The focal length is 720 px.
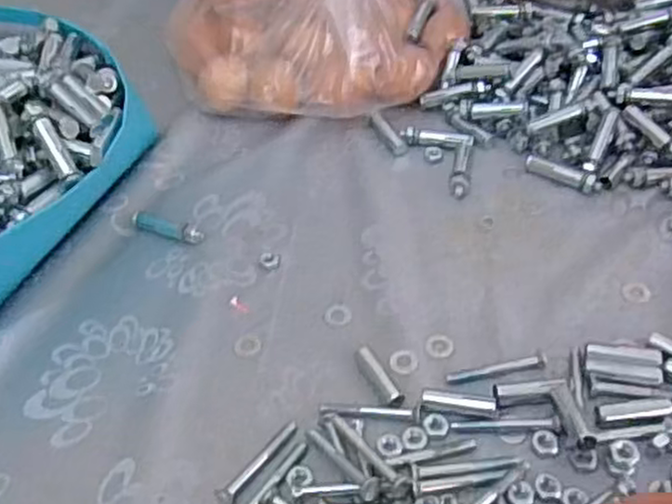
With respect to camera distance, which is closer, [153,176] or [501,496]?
[501,496]

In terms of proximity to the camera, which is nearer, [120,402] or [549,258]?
[120,402]

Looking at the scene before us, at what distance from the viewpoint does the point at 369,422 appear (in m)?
0.39

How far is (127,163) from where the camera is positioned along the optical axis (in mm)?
549

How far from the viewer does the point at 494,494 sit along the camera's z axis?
35.4 cm

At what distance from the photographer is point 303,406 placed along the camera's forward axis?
405 mm

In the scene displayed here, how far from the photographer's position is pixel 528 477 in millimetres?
364

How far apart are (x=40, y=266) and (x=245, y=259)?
0.14 metres

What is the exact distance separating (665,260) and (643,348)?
0.270 ft

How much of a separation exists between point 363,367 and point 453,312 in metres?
0.07

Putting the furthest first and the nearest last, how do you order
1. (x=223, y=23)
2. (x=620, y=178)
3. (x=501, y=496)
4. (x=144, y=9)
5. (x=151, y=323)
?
(x=144, y=9)
(x=223, y=23)
(x=620, y=178)
(x=151, y=323)
(x=501, y=496)

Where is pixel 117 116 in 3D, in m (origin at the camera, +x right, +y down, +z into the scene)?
(-0.143, -0.089, 0.470)

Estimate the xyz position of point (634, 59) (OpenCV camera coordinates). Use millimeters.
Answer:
(229, -148, 550)

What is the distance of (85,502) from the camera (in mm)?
375

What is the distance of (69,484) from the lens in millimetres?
383

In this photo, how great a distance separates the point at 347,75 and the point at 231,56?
10.3cm

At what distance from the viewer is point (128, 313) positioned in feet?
1.52

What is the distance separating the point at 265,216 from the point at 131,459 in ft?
0.64

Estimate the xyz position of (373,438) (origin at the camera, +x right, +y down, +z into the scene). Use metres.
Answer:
(0.020, 0.098, 0.385)

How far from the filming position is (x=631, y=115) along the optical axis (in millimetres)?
522

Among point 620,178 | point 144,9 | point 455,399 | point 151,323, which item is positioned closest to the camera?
point 455,399

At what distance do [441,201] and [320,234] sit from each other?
3.55 inches

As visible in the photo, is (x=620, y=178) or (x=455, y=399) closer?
(x=455, y=399)
